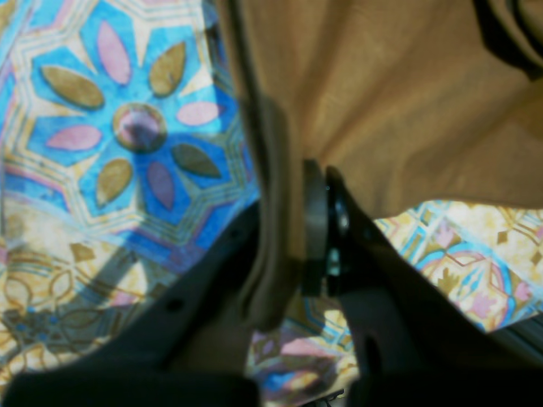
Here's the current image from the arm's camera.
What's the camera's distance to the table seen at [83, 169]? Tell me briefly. The table seen at [83, 169] sits about 11.8 cm away.
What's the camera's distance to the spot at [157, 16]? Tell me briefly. The spot at [157, 16] sits about 10.8 cm away.
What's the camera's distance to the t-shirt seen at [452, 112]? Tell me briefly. The t-shirt seen at [452, 112] sits about 12.5 cm away.
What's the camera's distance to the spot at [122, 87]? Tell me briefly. The spot at [122, 87] sits about 11.2 cm away.
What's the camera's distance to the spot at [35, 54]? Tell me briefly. The spot at [35, 54] sits about 10.7 cm away.
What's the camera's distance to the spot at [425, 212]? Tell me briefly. The spot at [425, 212] sits about 14.1 cm away.
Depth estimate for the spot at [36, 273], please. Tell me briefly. 12.6 cm, roughly.
